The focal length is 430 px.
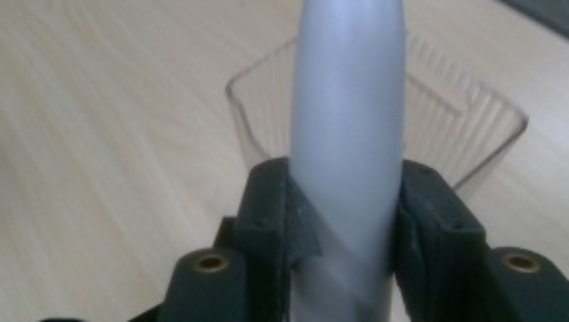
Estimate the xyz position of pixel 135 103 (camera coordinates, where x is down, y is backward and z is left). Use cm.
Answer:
(-4.5, -34.3, 11.7)

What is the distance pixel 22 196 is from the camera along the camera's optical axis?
0.969ft

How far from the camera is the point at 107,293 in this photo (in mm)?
256

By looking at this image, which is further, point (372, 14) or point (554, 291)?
point (372, 14)

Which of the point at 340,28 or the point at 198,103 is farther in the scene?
the point at 198,103

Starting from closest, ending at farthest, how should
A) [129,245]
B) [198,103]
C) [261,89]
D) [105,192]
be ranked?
[261,89] → [129,245] → [105,192] → [198,103]

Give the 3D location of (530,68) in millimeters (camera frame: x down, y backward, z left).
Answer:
(-82, -370, -217)

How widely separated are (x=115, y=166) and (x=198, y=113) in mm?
73

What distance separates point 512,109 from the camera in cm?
18.5

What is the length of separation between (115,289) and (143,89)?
0.165m

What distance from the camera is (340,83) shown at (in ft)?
0.273

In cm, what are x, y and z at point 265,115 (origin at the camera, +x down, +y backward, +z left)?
(-2.6, -24.5, 1.0)

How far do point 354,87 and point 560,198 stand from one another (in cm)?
27.5

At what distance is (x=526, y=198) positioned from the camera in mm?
290

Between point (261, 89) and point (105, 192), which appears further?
point (105, 192)

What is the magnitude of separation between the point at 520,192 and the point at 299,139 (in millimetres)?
261

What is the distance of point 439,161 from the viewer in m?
0.237

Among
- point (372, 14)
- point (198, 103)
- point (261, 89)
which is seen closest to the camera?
point (372, 14)

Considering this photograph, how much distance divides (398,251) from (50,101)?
1.110 feet

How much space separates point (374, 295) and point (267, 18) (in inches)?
14.13

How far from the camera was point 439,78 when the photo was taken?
20.8cm

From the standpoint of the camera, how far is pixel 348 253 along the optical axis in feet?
0.282

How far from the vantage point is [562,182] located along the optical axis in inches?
11.71
